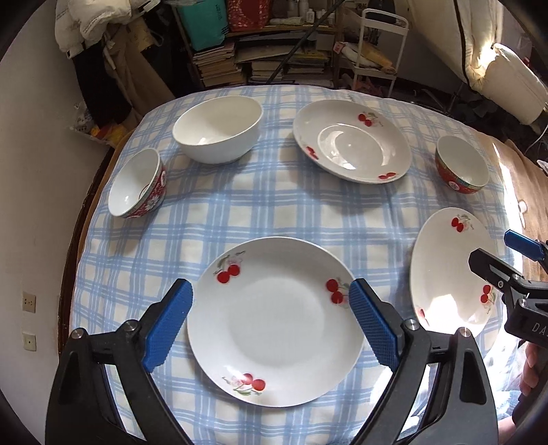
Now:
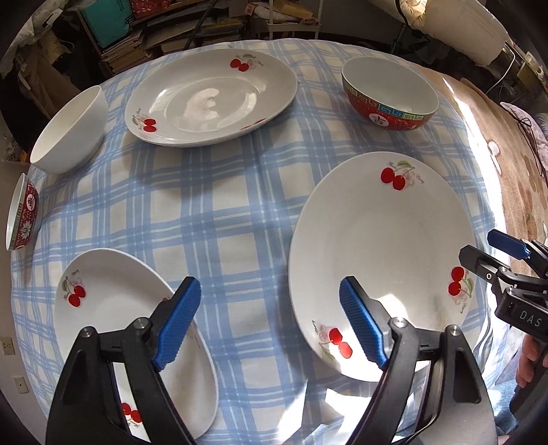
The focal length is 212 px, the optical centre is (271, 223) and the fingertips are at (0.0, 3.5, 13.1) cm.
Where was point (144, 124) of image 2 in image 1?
[307, 150]
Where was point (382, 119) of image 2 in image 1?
[456, 186]
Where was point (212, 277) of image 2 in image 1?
[360, 269]
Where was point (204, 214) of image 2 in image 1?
[360, 228]
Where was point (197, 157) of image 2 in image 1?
[351, 189]
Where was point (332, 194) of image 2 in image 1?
[429, 230]
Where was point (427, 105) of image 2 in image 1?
[482, 177]
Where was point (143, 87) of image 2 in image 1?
[299, 117]
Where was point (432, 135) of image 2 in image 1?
[481, 197]
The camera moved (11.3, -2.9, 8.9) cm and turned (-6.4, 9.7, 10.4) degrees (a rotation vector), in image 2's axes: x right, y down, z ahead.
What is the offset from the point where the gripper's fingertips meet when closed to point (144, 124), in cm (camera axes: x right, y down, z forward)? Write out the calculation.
Match in image 1: (307, 150)
Lens distortion: too large to triangulate
Estimated depth ≈ 16.6 cm
Right of the camera ≈ -12.7 cm
Down from the camera ≈ -9.8 cm
Offset = (right, down, depth) - fingertips = (-12.7, -9.8, 16.6) - (0.0, 3.5, 13.1) = (-12.7, -13.3, 3.5) cm
If I closed now, would that point be between the fingertips? no
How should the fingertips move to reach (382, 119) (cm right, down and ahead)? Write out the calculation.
Match in image 1: (456, 186)
Lens distortion: too large to triangulate
Estimated depth ≈ 15.6 cm
Right of the camera ≈ 10.1 cm
Down from the camera ≈ -9.4 cm
Offset = (right, down, depth) - fingertips = (10.1, -9.4, 15.6) - (0.0, 3.5, 13.1) = (10.1, -12.9, 2.5) cm
If I closed now, would that point be between the fingertips? no
